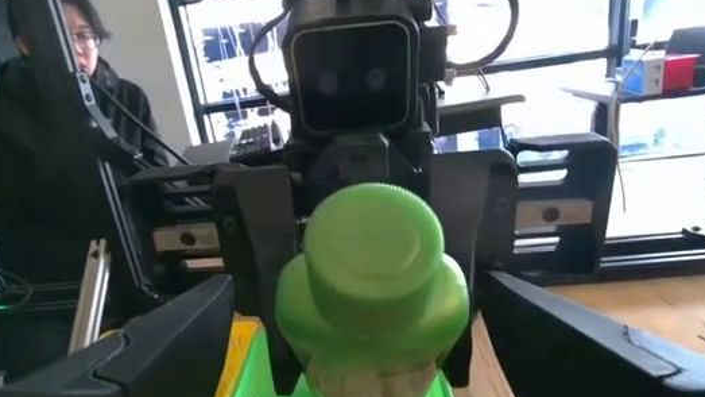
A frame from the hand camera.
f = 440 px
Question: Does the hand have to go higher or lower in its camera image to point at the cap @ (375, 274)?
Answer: Up.

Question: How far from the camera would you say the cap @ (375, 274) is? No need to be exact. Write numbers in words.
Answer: Seven centimetres.

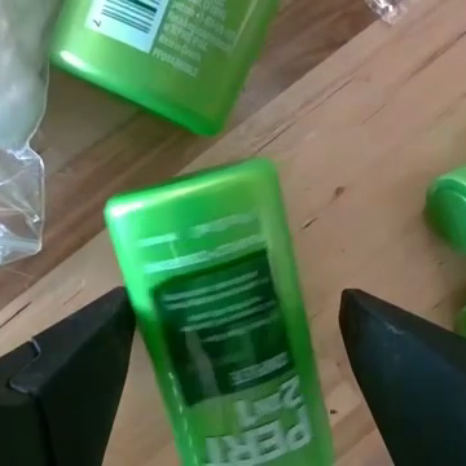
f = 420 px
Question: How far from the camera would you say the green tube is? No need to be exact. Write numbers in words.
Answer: Nine centimetres.

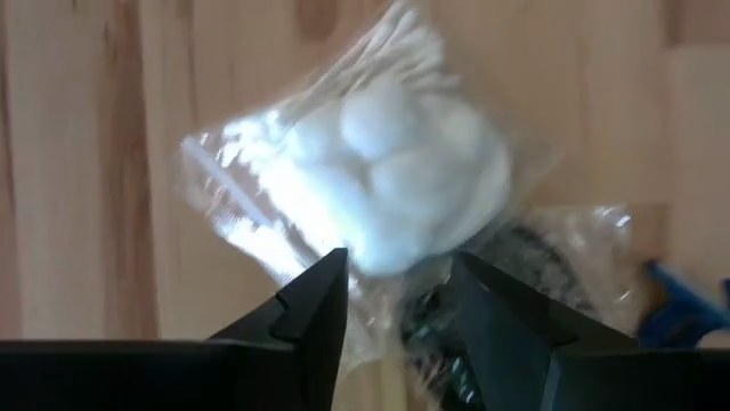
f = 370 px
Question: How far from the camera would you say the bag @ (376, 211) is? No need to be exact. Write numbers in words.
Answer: Thirteen centimetres.

